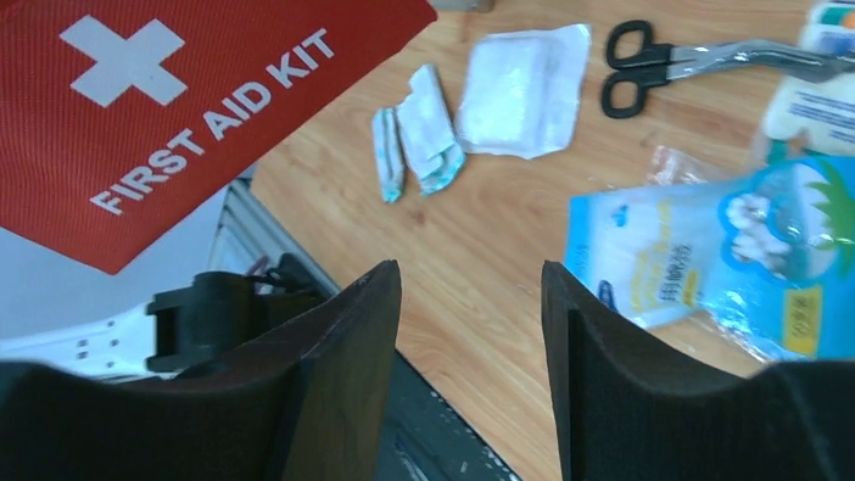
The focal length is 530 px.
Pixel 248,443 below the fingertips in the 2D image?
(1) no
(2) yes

2

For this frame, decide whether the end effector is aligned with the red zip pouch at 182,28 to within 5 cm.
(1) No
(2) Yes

1

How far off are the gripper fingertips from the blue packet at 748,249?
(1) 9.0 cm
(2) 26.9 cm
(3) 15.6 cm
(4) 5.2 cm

3

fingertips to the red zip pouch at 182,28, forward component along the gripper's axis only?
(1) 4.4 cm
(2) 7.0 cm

2

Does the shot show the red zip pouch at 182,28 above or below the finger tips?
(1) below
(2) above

2

